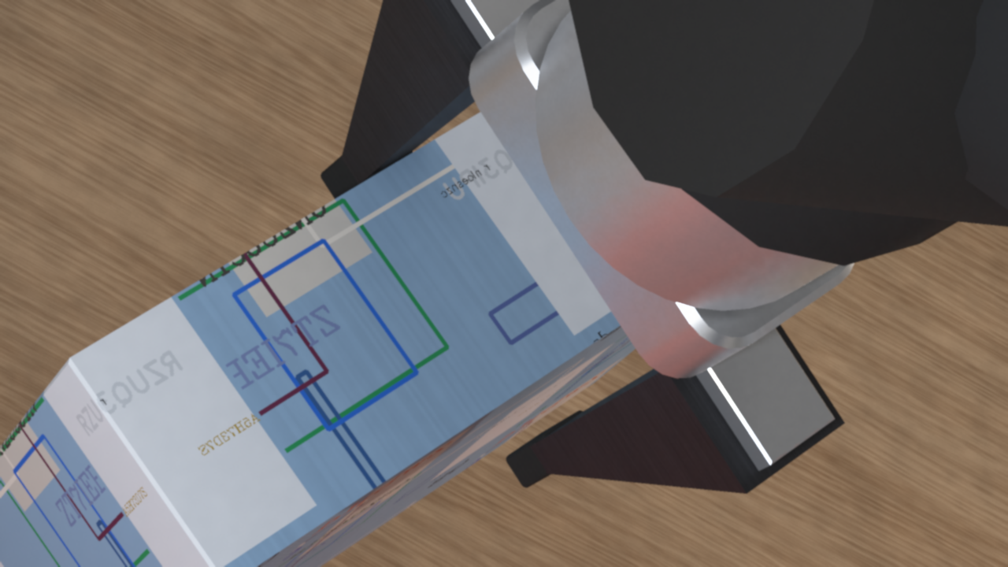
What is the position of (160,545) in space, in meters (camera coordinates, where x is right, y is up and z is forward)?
(-0.076, -0.058, 0.729)

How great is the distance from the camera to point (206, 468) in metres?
0.723

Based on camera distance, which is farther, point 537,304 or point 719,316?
point 537,304

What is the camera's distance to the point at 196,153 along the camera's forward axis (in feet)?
7.609

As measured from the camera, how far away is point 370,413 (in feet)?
2.436

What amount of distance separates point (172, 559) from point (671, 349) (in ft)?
0.415

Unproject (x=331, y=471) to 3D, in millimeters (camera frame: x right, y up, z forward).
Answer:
(-38, -42, 734)

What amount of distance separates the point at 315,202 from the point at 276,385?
161.2 cm

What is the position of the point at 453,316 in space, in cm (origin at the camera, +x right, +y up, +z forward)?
(-1.1, -0.7, 76.0)

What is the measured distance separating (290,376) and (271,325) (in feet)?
0.041

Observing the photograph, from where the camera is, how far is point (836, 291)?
2527 millimetres

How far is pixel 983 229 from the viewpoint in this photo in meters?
2.636

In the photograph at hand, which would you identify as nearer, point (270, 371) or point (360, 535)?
point (270, 371)

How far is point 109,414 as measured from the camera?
2.357ft

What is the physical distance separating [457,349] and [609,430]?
0.142 feet

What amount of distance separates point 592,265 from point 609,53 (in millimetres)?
110

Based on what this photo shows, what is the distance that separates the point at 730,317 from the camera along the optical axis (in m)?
0.672

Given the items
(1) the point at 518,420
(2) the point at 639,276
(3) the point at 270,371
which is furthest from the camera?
(1) the point at 518,420

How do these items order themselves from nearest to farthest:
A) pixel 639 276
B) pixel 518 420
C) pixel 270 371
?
pixel 639 276
pixel 270 371
pixel 518 420

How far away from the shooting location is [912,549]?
2.424m

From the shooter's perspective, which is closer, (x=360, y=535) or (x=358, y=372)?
(x=358, y=372)

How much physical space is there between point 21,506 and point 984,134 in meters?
0.324

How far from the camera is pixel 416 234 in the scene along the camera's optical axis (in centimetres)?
76.4
